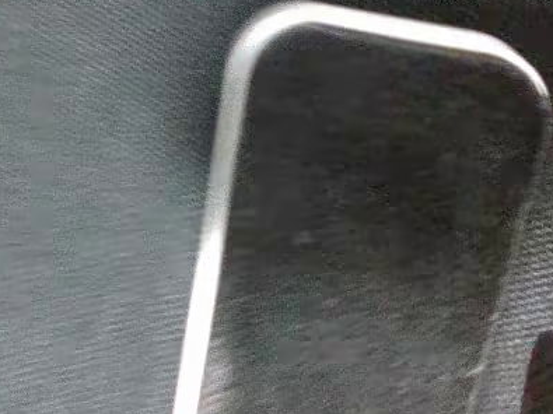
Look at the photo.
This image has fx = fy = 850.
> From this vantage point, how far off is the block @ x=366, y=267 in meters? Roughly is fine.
0.18
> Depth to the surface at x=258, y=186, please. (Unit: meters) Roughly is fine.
0.17
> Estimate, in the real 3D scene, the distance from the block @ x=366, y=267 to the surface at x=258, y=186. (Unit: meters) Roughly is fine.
0.03
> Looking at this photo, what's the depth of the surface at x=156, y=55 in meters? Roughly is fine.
0.18
